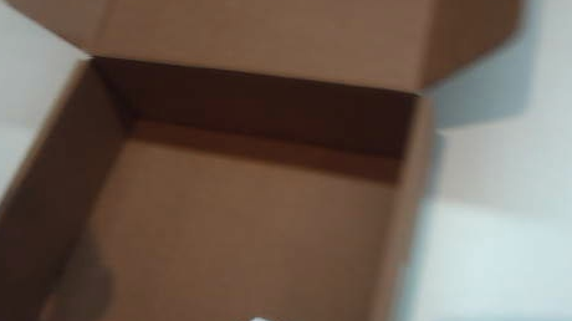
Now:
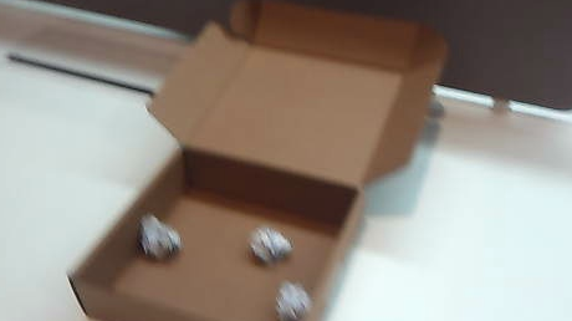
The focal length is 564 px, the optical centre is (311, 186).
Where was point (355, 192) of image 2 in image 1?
[412, 98]
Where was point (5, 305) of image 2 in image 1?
out of view
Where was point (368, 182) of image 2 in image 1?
[434, 81]
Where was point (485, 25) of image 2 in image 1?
out of view
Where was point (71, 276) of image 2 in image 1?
out of view
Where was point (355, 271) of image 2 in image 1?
[429, 244]
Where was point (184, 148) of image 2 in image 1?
[93, 58]
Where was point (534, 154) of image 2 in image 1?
out of view
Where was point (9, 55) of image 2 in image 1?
out of view
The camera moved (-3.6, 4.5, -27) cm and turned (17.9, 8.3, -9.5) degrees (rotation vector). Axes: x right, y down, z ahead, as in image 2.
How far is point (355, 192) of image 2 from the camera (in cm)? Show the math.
Same point in image 1: (412, 98)
Lens distortion: small
Corrected for the turn = (412, 98) rotated by (-17.9, -8.3, 9.5) degrees = (328, 286)
Disparity in y = 286 - 192 = 94 px
Pixels from centre = 286 - 186 = 100 px
Depth = (focal length · move down - pixels from centre · move ahead) / disparity = (564 · 4.5 - 100 · (-27)) / 94 = (2538 - (-2700)) / 94 = 5238 / 94 = 55.7 cm
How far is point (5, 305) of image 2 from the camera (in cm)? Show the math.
Same point in image 1: out of view, so can't triangulate
Estimated depth ≈ 52.0 cm
